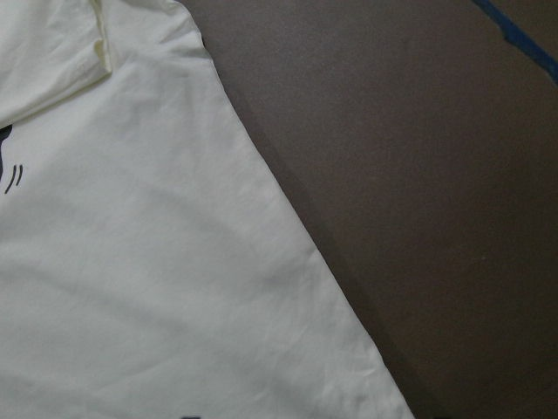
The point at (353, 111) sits 230 mm from the camera.
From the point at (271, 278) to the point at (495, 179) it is 125 mm.
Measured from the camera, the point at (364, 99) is 230 mm away.
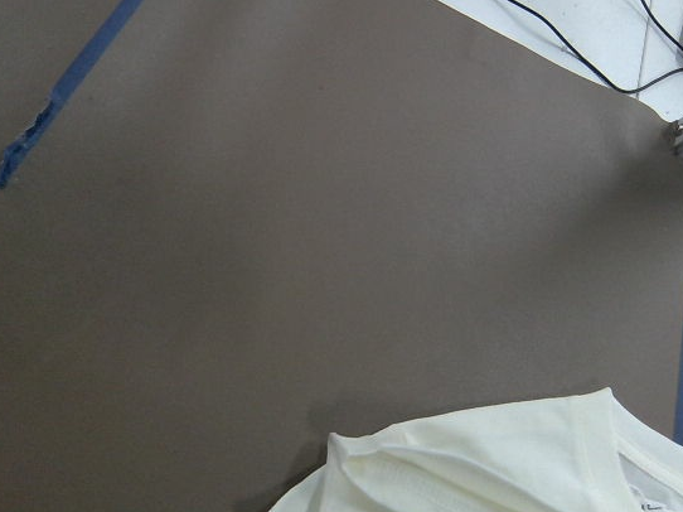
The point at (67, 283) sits 278 mm from the camera.
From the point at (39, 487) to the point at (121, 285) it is 92 mm.
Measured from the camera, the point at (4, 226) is 278 mm away.
